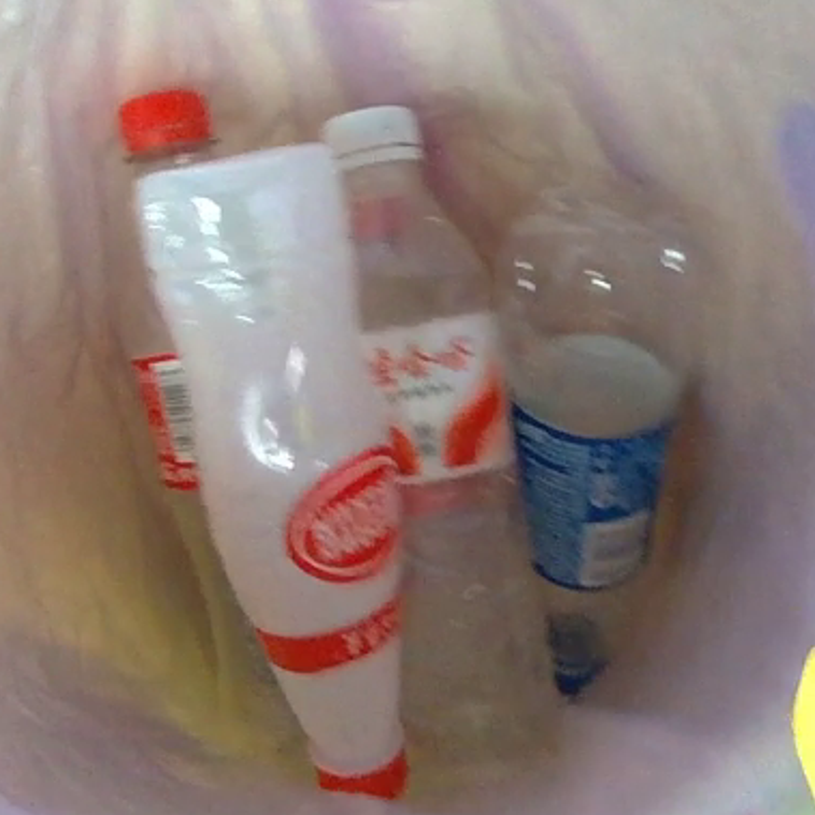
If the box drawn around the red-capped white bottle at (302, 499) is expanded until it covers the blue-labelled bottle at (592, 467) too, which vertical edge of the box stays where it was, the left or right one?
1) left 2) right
1
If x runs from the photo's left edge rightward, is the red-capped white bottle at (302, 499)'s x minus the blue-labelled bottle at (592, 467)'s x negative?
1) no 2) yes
2
